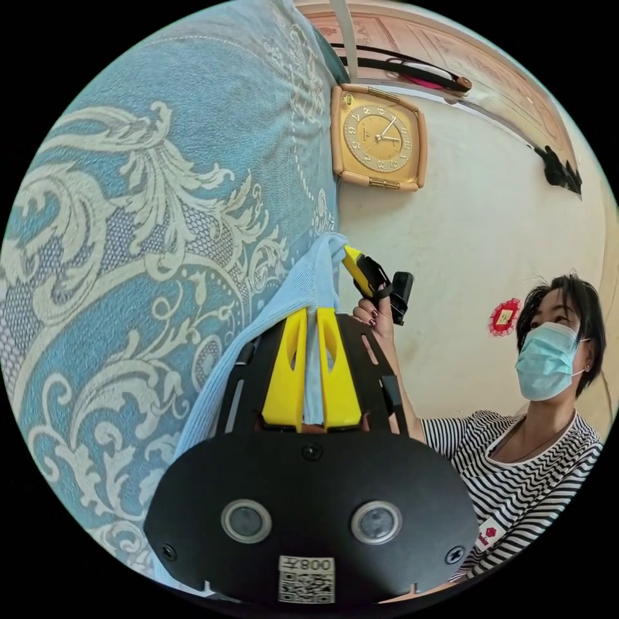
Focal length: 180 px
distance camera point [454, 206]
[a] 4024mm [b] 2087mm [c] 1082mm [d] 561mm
[d]
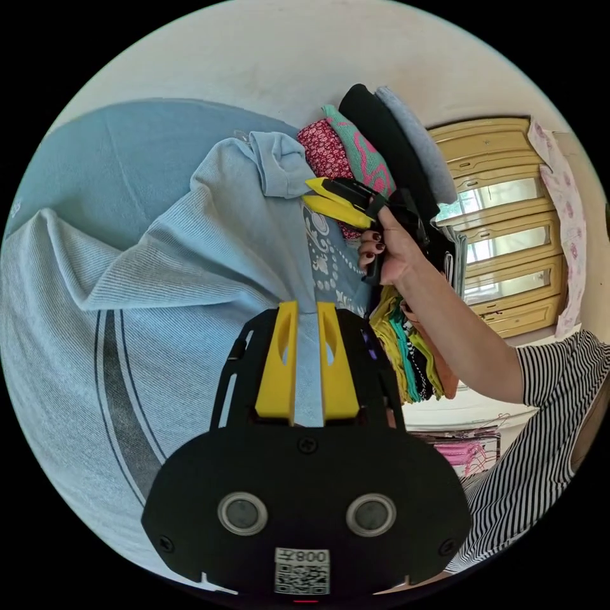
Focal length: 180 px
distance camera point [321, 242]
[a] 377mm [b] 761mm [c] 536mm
[a]
